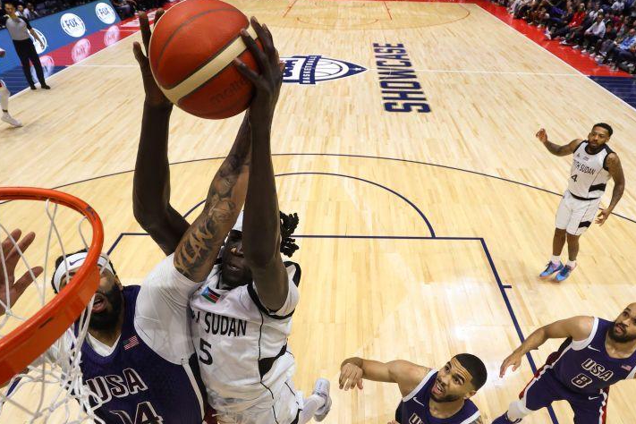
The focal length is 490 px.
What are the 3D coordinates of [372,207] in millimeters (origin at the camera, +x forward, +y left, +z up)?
(6026, -688, 47)

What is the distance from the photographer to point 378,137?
803 cm

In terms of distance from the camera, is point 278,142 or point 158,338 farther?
point 278,142

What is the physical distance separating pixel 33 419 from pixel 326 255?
3.58m

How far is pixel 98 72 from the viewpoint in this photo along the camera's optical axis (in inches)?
459

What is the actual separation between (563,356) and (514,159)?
193 inches

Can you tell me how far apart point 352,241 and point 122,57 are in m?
10.1

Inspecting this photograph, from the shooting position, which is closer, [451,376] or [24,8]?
[451,376]

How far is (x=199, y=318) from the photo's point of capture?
1.90 meters

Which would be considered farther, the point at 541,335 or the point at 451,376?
the point at 541,335

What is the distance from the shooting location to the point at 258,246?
1405mm

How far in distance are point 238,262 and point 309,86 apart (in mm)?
9112

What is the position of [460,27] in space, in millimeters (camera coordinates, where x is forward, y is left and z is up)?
(16611, -4897, 6316)

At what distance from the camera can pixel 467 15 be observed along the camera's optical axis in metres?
18.8

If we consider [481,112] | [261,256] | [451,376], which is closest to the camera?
[261,256]

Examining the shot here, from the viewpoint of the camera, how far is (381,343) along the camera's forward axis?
13.4ft

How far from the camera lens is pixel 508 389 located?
3.74 metres

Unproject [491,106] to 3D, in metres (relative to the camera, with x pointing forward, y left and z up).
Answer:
(9.50, -3.44, 2.09)

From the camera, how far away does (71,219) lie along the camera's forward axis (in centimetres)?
553

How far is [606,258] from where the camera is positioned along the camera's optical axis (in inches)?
203

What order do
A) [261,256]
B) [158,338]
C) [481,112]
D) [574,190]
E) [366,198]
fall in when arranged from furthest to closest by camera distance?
1. [481,112]
2. [366,198]
3. [574,190]
4. [158,338]
5. [261,256]

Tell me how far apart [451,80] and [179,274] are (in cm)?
1049

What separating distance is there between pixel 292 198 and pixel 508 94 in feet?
20.7
